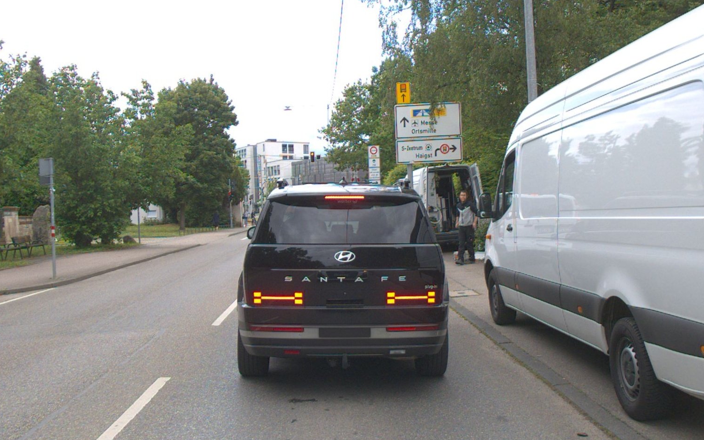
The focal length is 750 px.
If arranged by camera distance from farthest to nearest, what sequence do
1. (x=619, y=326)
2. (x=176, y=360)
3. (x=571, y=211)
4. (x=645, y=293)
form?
(x=176, y=360) → (x=571, y=211) → (x=619, y=326) → (x=645, y=293)

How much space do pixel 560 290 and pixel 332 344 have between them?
2440 mm

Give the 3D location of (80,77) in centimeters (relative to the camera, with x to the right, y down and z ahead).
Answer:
(-1114, -555, 3069)

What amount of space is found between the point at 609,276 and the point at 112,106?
30.3 m

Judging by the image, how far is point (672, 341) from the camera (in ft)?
15.7

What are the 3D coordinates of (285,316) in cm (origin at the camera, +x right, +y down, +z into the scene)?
(-52, 72, 595)

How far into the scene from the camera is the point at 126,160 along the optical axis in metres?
31.9

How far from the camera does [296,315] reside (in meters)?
5.98

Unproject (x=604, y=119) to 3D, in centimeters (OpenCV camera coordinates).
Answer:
(198, -75, 591)

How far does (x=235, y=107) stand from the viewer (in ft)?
196

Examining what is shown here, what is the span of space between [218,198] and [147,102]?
3663 centimetres

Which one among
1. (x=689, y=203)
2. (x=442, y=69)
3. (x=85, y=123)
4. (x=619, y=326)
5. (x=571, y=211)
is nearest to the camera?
(x=689, y=203)

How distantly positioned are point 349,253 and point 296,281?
0.48 m

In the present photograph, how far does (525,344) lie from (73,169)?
27.7 meters

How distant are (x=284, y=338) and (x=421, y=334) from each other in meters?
1.10

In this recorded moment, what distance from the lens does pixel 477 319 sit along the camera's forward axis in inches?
400

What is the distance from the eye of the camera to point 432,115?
75.0ft

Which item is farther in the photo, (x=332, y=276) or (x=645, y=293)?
(x=332, y=276)

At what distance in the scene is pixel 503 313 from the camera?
9588mm

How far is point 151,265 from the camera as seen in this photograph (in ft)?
78.6

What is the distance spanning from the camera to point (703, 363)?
14.6 ft

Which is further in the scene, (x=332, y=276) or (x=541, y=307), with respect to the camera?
(x=541, y=307)

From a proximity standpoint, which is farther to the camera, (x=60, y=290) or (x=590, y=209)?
(x=60, y=290)
